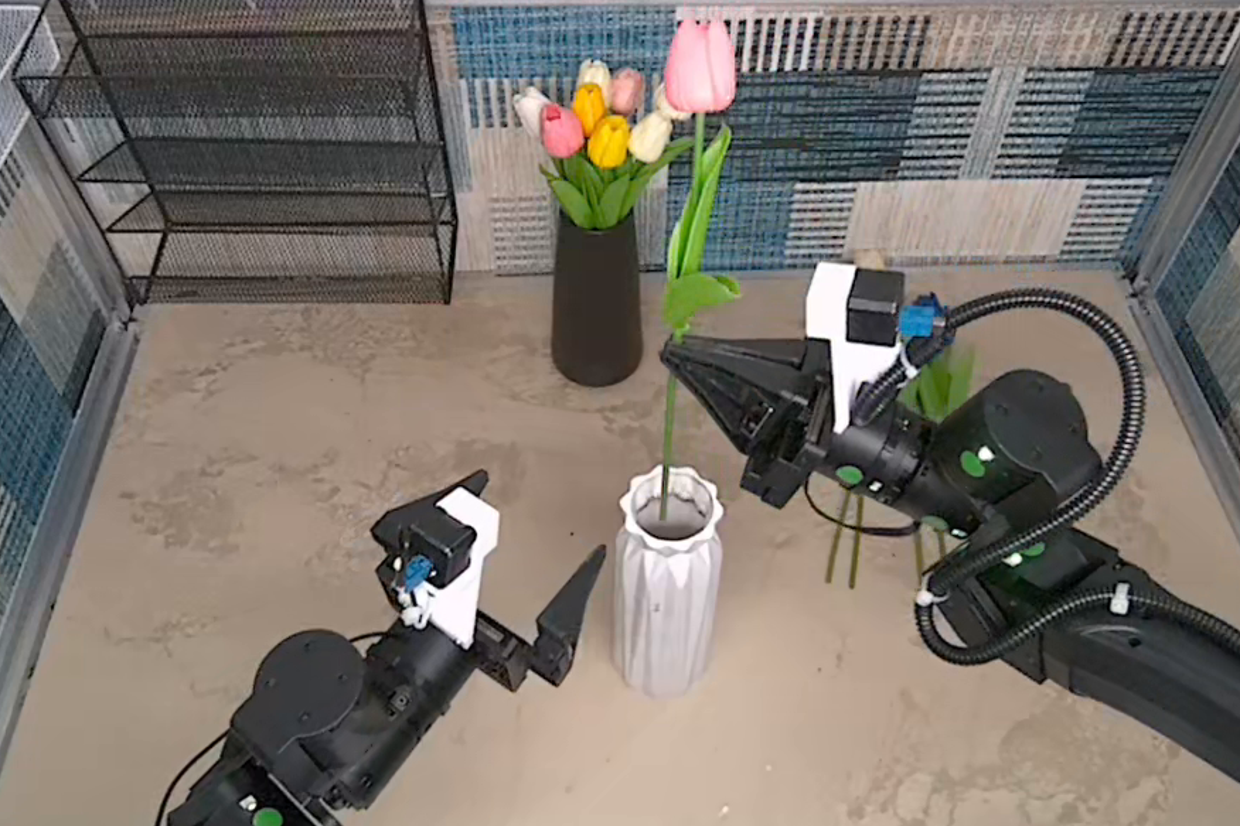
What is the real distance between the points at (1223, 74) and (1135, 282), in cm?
26.7
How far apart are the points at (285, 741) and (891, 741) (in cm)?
56.0
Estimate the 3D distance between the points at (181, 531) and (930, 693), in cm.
70.5
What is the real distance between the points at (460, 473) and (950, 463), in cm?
59.3
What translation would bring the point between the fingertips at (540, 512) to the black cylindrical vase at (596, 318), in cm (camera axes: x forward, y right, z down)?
42.1, 3.7, -15.2
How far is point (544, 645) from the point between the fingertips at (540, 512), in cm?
9.5
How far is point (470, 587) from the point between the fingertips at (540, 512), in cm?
11.5
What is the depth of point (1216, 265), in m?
1.166
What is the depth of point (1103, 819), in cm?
85.8
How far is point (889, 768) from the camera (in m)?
0.880
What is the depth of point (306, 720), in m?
0.530
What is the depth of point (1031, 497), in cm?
55.0
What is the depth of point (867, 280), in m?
0.562
